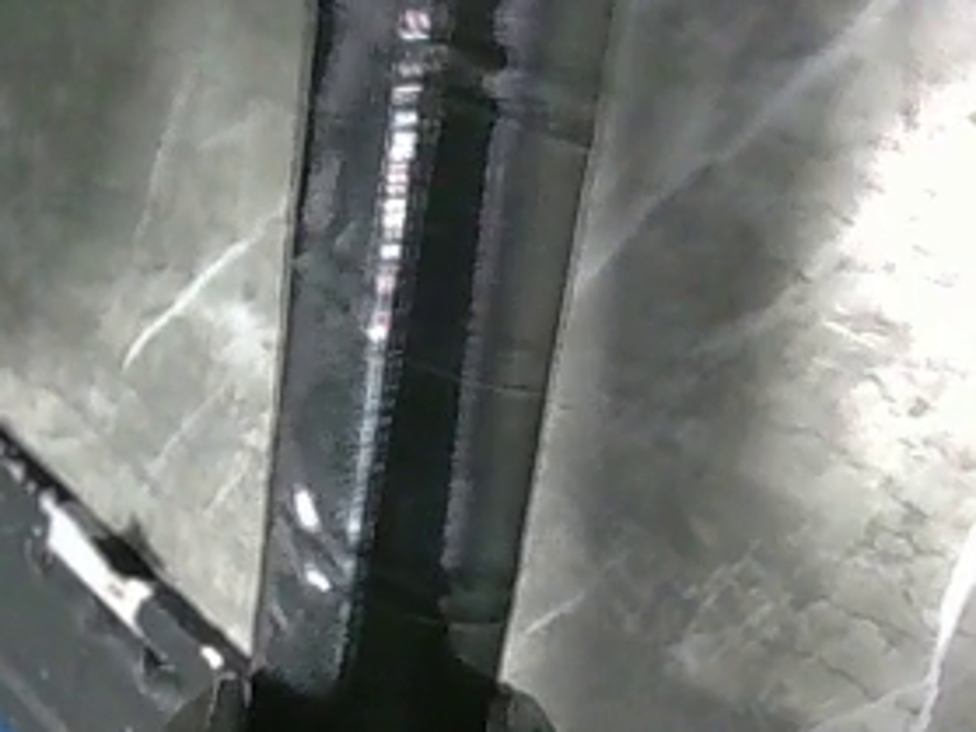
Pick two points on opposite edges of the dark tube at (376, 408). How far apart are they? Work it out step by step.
Actual span ≈ 2.4 cm
Edge pixels: (282, 399), (539, 426)
Apparent span = √((539 - 282)² + (426 - 399)²) = 258 px
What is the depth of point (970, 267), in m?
0.122
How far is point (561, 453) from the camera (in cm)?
15.9
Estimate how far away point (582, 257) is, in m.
0.150
